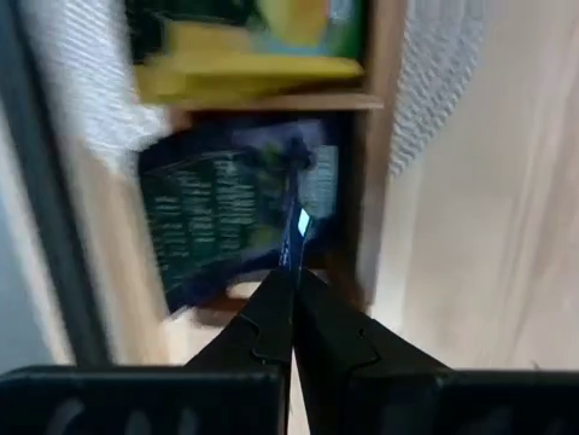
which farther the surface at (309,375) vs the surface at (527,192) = the surface at (527,192)
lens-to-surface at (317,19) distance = 126 mm
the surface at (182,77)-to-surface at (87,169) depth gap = 91 mm
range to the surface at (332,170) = 160 mm
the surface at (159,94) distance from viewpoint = 116 mm
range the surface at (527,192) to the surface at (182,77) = 175 mm
